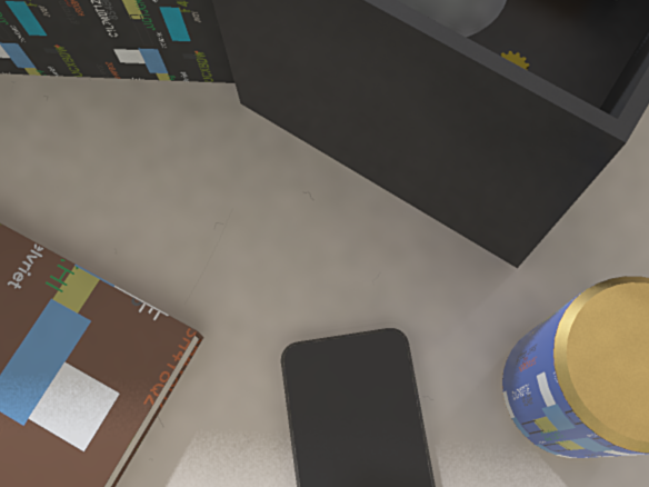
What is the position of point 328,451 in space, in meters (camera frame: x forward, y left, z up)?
(0.385, -0.002, -0.111)

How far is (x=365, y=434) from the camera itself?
0.388 metres

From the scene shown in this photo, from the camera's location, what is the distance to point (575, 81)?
45.5 cm

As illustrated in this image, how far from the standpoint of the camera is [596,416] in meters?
0.289

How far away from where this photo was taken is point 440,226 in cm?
43.1

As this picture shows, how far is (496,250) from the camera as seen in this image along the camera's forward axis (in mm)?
418

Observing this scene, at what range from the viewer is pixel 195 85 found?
46.4cm

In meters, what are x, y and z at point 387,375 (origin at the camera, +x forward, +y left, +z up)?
(0.397, -0.035, -0.073)

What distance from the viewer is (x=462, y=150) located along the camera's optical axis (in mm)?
338

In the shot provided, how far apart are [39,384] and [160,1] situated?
8.43 inches

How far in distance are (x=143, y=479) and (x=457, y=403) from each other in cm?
17.6

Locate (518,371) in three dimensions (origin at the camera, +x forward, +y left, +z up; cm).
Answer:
(36.2, -9.8, -6.5)

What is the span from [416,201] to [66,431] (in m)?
0.231

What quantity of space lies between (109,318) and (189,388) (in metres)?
0.059

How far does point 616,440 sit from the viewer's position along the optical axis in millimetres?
289

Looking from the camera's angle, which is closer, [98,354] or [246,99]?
[98,354]

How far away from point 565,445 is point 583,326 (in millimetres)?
76

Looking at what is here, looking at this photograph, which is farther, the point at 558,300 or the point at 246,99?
the point at 246,99

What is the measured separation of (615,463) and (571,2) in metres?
0.291

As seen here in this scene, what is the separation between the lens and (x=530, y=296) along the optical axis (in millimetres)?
417
